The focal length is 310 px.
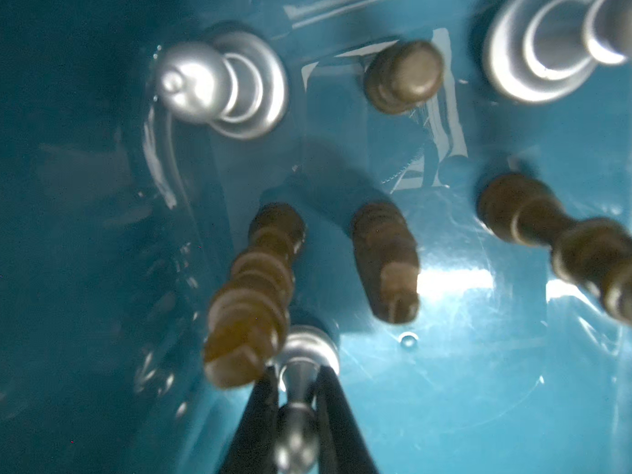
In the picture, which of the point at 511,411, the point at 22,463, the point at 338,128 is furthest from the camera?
the point at 511,411

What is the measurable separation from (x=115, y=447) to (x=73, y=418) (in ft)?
0.05

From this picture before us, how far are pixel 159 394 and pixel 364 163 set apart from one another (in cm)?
8.7

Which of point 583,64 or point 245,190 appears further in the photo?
point 245,190

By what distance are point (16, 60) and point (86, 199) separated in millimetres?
29

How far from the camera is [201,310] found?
10.4cm

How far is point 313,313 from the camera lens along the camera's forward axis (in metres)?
0.10

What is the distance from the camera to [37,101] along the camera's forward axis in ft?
0.18

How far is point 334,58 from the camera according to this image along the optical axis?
7.5 centimetres

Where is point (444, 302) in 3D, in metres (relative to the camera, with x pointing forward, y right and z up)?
(0.099, 0.039, -0.018)

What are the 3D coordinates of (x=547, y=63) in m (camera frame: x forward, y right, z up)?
(0.065, 0.049, 0.034)

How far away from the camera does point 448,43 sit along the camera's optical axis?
73mm

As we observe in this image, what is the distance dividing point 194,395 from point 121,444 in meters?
0.03

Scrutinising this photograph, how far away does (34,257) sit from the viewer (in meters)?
0.06

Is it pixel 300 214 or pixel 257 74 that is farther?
pixel 300 214

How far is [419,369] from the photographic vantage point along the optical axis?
0.357 feet

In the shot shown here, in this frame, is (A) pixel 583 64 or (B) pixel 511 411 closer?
(A) pixel 583 64

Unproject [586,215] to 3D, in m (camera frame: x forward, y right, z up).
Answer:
(0.087, 0.073, 0.006)

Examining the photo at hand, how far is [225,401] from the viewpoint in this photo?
11.6cm

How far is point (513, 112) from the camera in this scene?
0.08 m

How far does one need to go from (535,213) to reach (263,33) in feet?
0.25

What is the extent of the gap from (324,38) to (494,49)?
39 millimetres

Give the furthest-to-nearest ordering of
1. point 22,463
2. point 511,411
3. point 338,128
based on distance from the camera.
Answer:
point 511,411 → point 338,128 → point 22,463
